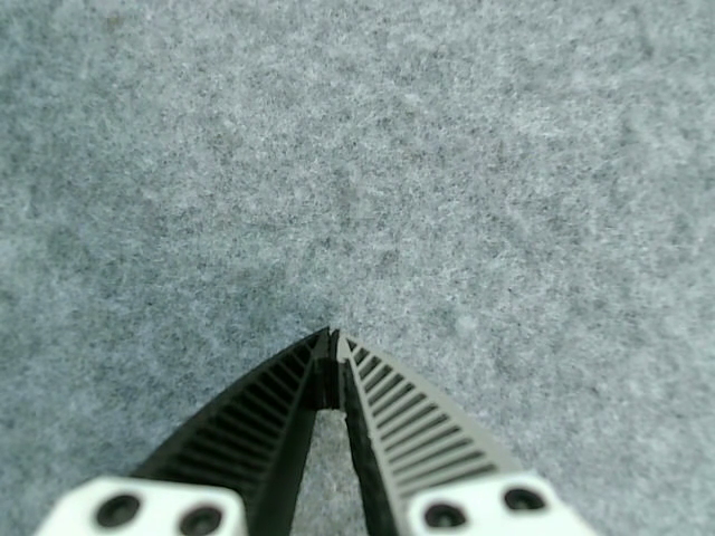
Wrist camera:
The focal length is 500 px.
Guess how far the surface at (316, 259) is from the lens.
Answer: Approx. 135 millimetres.
Say how far the surface at (103, 41) is from the surface at (392, 106).
Answer: Approx. 81 millimetres.
How far is the surface at (24, 276) to the surface at (621, 243)?
Answer: Approx. 159 millimetres.
How far is the surface at (24, 276) from where the picture was taken?
Answer: Approx. 135 millimetres.
